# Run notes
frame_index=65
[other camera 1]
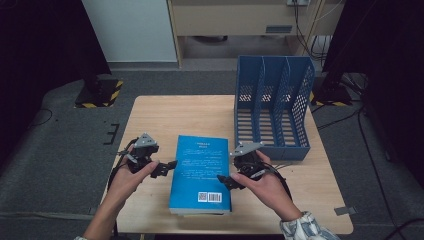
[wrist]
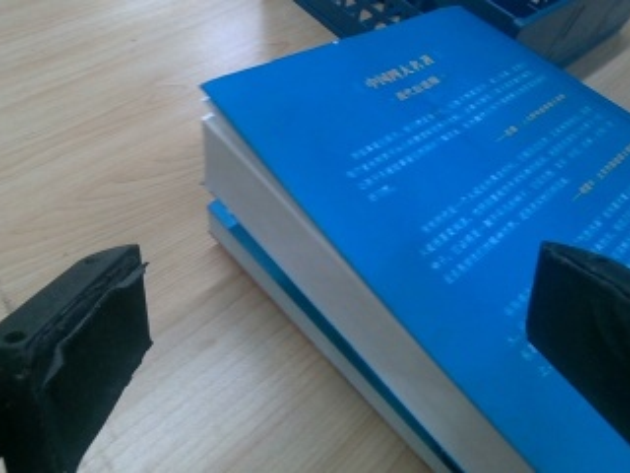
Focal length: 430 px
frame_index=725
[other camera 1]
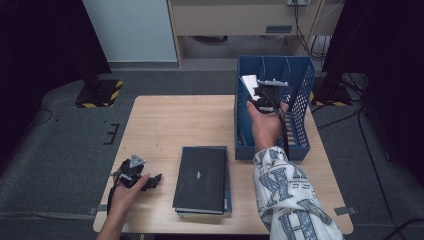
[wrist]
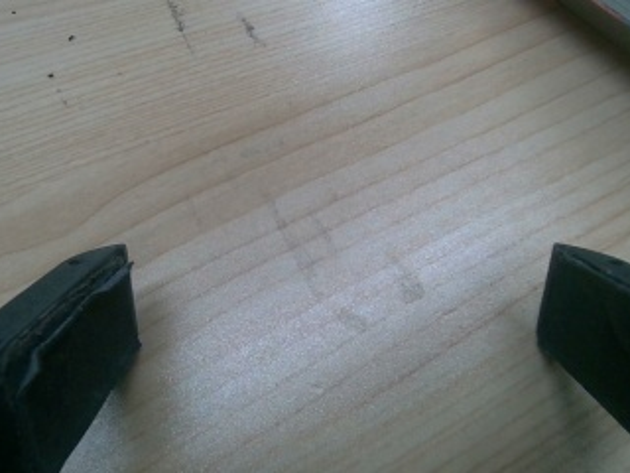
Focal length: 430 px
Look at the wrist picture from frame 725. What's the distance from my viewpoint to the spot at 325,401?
I'd estimate 93 millimetres.
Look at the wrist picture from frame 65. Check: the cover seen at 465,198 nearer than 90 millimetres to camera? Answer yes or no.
No.
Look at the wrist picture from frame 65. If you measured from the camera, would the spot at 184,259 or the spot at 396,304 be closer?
The spot at 396,304 is the nearer one.
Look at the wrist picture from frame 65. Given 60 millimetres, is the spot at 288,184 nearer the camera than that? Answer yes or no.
No.
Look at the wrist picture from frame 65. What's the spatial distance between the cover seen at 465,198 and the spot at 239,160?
roughly 86 millimetres
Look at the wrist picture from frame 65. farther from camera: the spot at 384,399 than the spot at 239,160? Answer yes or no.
Yes.
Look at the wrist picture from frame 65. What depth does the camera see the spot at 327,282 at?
Roughly 157 millimetres.
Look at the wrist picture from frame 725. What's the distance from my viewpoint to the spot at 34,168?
The depth is 115 millimetres.
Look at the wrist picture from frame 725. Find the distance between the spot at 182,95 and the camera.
Close to 129 millimetres.
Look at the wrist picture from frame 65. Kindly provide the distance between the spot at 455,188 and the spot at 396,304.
The distance is about 56 millimetres.
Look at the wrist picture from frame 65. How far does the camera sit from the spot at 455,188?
165 millimetres or so.
